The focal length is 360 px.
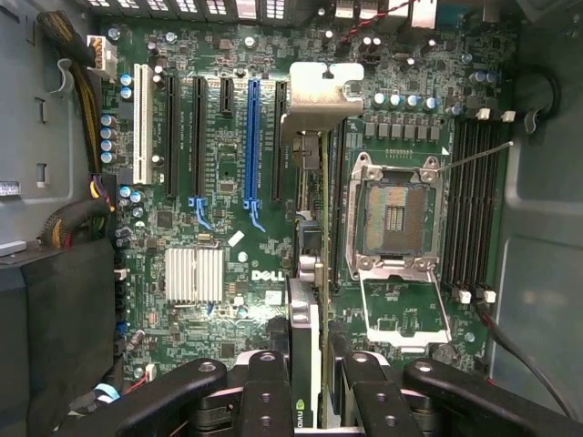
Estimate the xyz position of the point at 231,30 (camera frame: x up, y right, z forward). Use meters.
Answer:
(0.146, -0.044, 0.270)

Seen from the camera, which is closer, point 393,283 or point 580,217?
point 580,217

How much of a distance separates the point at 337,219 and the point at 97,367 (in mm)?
201

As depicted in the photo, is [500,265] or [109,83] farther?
[500,265]

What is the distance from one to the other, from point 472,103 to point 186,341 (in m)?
0.299

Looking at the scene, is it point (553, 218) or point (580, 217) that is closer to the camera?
point (580, 217)

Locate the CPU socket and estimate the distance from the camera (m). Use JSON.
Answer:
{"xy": [396, 214], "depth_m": 0.290}

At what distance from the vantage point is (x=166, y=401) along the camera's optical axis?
88mm

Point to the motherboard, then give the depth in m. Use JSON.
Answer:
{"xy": [229, 237], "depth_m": 0.285}

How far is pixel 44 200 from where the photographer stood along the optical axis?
0.219 meters

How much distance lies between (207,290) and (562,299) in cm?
25.1

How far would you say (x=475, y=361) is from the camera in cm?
31.0

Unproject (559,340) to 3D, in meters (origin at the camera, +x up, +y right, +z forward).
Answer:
(-0.079, 0.179, 0.236)

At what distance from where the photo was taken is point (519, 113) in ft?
0.932

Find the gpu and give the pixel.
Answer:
[316,264]

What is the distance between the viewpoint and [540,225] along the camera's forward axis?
25.8cm

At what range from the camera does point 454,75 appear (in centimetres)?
28.3

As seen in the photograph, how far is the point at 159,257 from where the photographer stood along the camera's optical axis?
283 millimetres

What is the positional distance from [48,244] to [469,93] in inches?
12.53

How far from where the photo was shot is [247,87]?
0.273 meters
